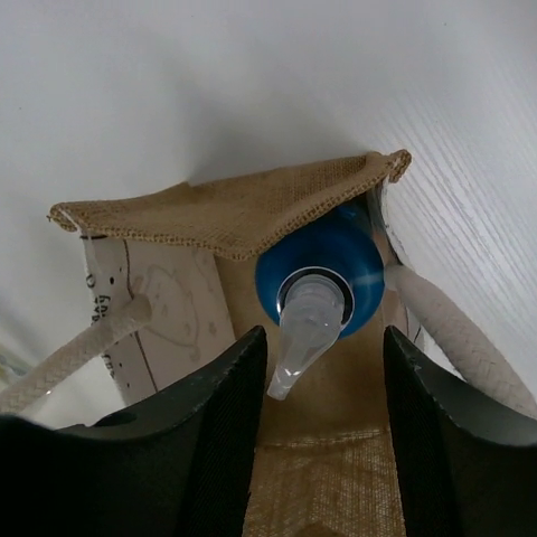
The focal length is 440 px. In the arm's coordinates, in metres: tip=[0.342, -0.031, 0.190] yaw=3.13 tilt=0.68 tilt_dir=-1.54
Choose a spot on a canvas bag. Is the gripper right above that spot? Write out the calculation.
Canvas bag: pixel (326, 472)
Going straight down, the gripper lands at: (323, 331)
Gap right in the image: about -0.002 m
Gap up in the image: about -0.130 m
Image right, in the arm's axes = (cos(yaw), sin(yaw)) = (cos(3.13), sin(3.13)) = (-1.000, 0.012)
Image up, in the arm's axes = (-sin(yaw), cos(yaw)) = (-0.012, -1.000)
Move = gap right * image right + gap up * image up = -0.002 * (-1.000, 0.012) + (-0.130) * (-0.012, -1.000) = (0.004, 0.130) m
Target = tip + move = (0.342, -0.031) + (0.004, 0.130) = (0.346, 0.099) m
Distance to move = sqrt(0.004^2 + 0.130^2) = 0.130 m
Lined up (within 0.02 m)? 0.130 >= 0.02, so no
